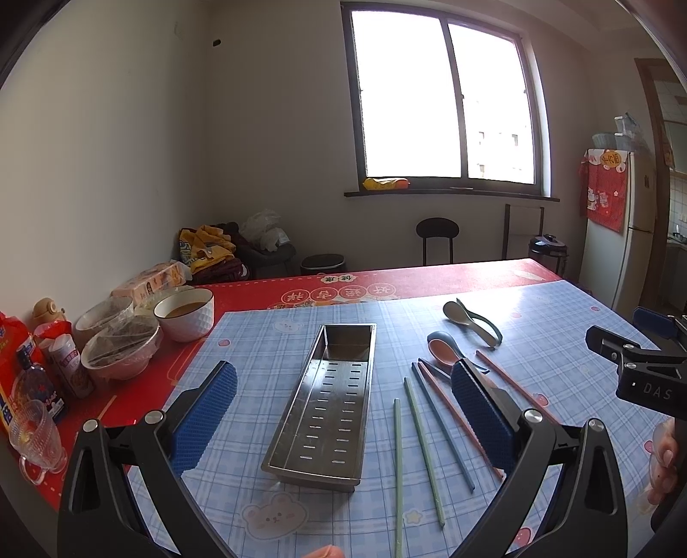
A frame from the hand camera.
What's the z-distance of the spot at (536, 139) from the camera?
1.32 m
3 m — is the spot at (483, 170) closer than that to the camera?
yep
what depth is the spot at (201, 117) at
1.12 m
